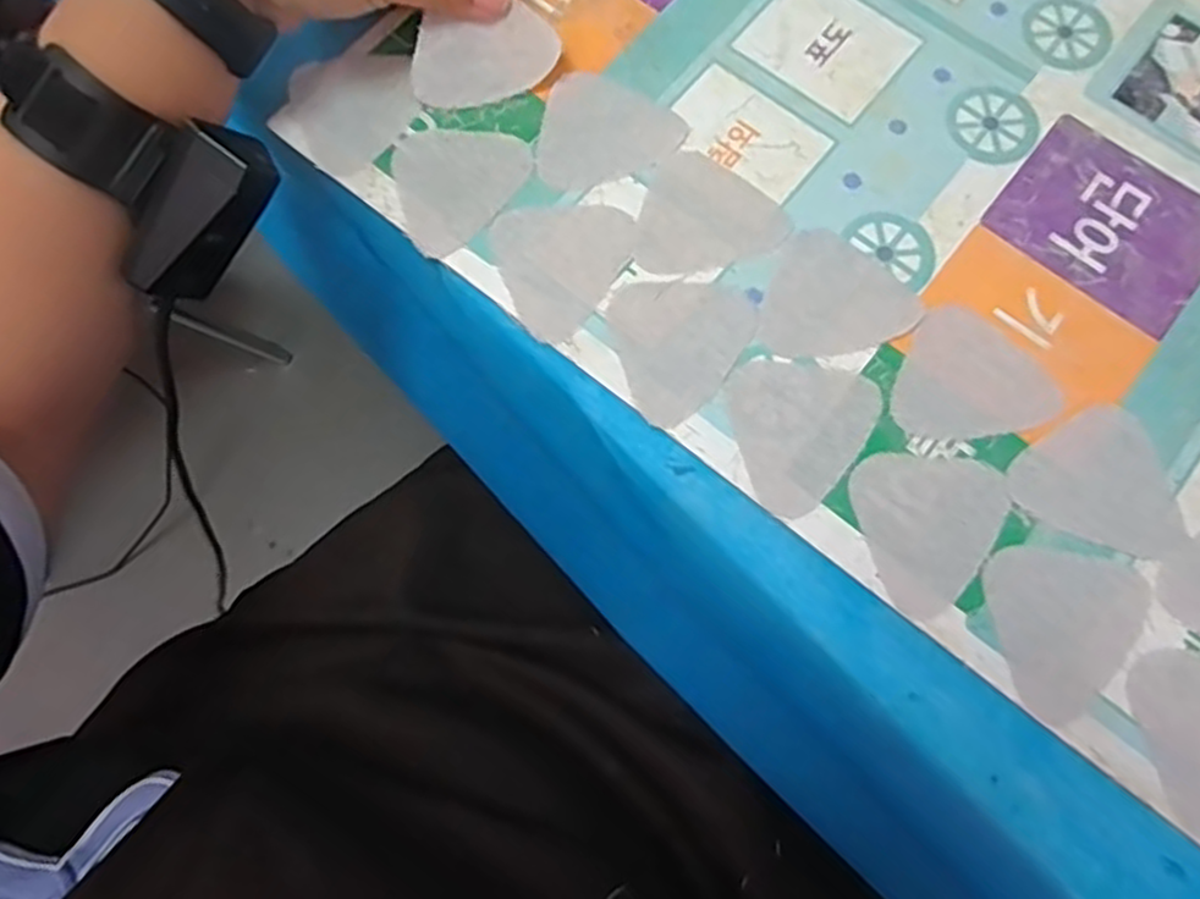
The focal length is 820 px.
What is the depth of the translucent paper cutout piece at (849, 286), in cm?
33.6
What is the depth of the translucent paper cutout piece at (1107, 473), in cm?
31.7
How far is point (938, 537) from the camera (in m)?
0.310
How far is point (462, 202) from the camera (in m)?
0.350
